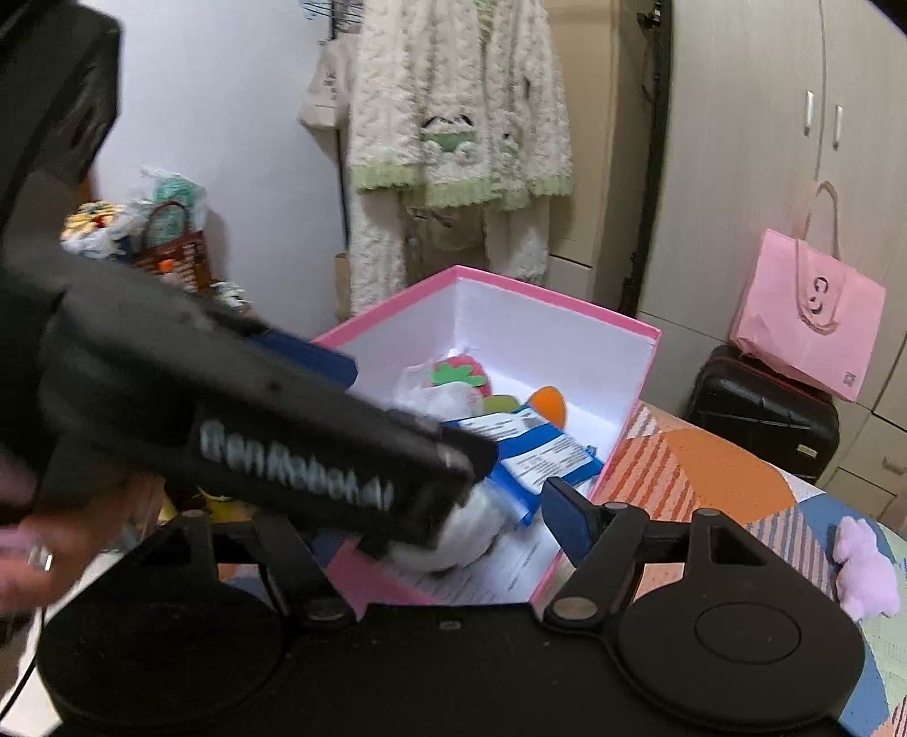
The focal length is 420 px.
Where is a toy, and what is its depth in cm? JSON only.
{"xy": [549, 402], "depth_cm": 34.7}
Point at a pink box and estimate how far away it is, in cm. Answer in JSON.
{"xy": [530, 336], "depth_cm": 39.8}
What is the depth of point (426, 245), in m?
1.370
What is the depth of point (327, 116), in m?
1.014
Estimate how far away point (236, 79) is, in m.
0.850
